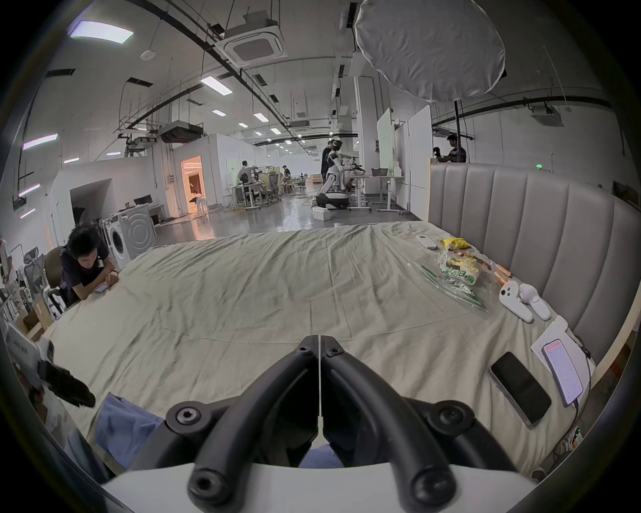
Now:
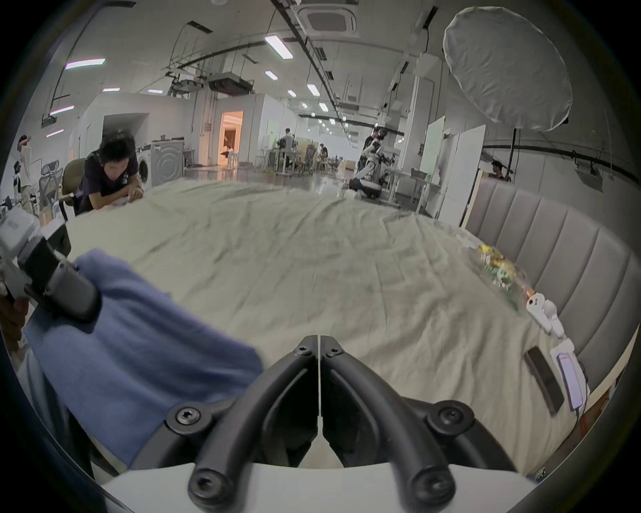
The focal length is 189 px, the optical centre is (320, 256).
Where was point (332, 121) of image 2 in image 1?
[288, 142]
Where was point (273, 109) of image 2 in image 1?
[228, 146]
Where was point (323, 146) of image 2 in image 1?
[285, 168]
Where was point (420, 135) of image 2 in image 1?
[373, 131]
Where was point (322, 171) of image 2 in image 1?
[290, 193]
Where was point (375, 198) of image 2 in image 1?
[345, 208]
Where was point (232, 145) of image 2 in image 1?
[199, 190]
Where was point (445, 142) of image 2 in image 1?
[397, 132]
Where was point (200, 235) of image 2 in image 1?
[164, 320]
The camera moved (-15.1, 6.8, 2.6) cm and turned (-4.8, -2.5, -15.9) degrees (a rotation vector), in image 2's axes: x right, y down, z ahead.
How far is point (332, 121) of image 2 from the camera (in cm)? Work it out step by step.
In image 1: (288, 142)
Lens distortion: too large to triangulate
Depth by eye: about 606.8 cm
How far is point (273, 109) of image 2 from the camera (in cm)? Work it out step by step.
In image 1: (228, 146)
Lens distortion: too large to triangulate
Depth by eye: about 574.2 cm
